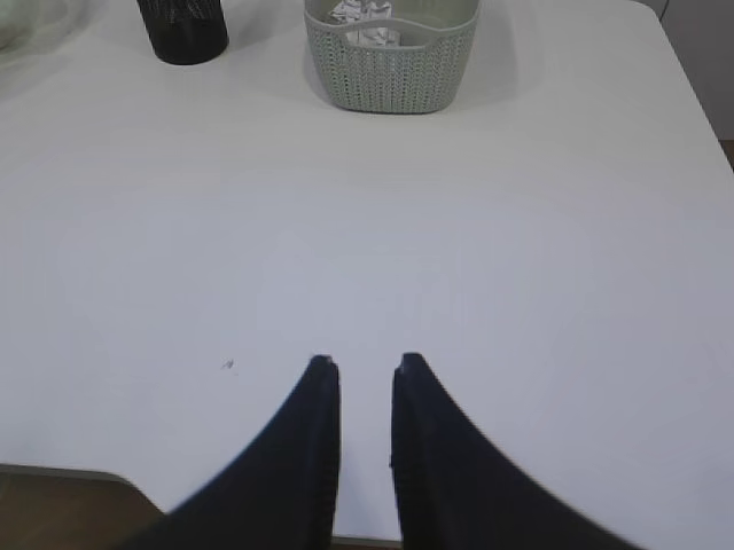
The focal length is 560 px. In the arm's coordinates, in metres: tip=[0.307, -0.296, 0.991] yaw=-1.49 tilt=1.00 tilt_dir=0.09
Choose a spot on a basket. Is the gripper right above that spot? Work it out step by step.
Basket: at (395, 64)
Where the gripper would land: (362, 523)
Error right in the picture: about 0.032 m
Error up in the picture: about 0.349 m
Picture right, in the arm's axes = (cos(yaw), sin(yaw)) = (cos(-1.49), sin(-1.49)) = (0.081, -0.997)
Picture up, in the arm's axes = (-sin(yaw), cos(yaw)) = (0.997, 0.081)
Move = error right * picture right + error up * picture up = 0.032 * (0.081, -0.997) + 0.349 * (0.997, 0.081) = (0.351, -0.004) m
New position = tip + move = (0.307, -0.296) + (0.351, -0.004) = (0.658, -0.300) m
Length of the move = sqrt(0.351^2 + (-0.004)^2) = 0.351 m
Lined up (within 0.02 m)? 0.351 >= 0.02, so no
